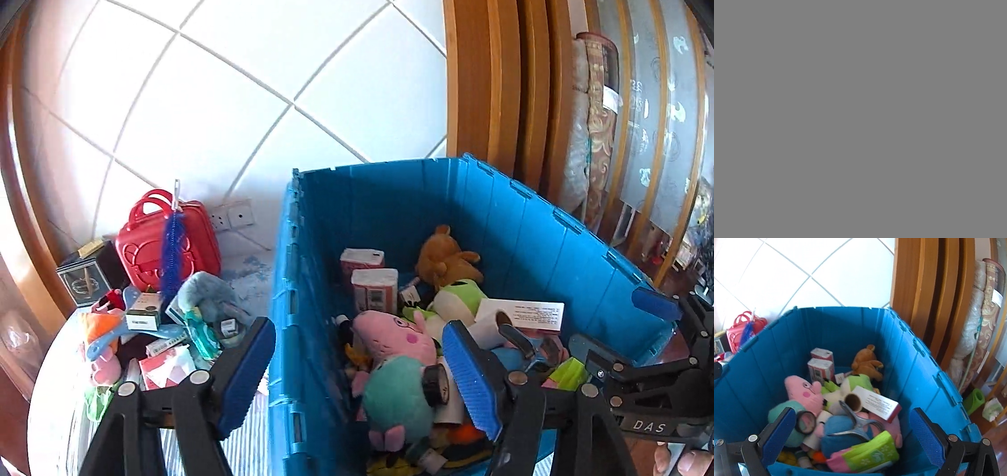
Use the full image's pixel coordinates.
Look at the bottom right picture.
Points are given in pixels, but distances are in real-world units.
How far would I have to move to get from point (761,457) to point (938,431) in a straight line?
From point (761,457) to point (938,431) it is 10.5 cm.
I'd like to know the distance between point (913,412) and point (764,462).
A string stretched from point (913,412) to point (764,462) would measure 10.9 cm.
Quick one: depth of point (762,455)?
Point (762,455) sits 4.4 cm from the camera.
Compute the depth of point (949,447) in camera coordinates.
The camera is separated from point (949,447) by 5.4 cm.
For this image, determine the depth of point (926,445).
The range from the camera to point (926,445) is 7.2 cm.
